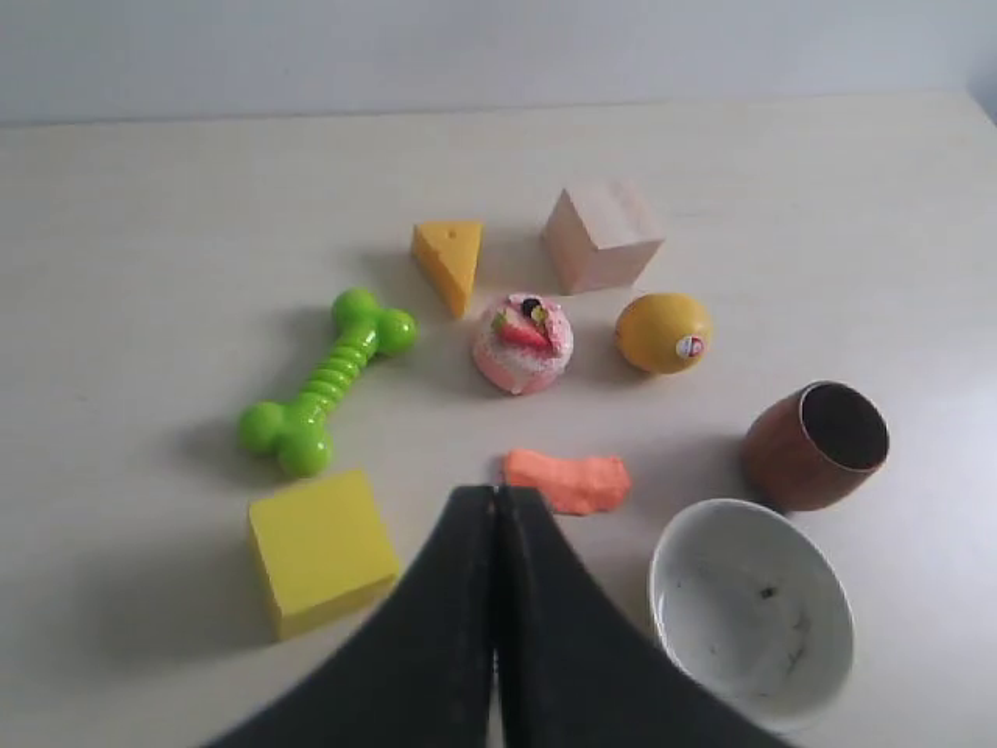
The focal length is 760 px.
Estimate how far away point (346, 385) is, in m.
0.486
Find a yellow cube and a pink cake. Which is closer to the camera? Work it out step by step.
Yellow cube: at (327, 560), depth ≈ 38.7 cm
Pink cake: at (524, 342), depth ≈ 50.3 cm
Compare the depths: 38.7 < 50.3
Closer: yellow cube
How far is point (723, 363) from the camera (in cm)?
59.6
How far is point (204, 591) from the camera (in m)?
0.422
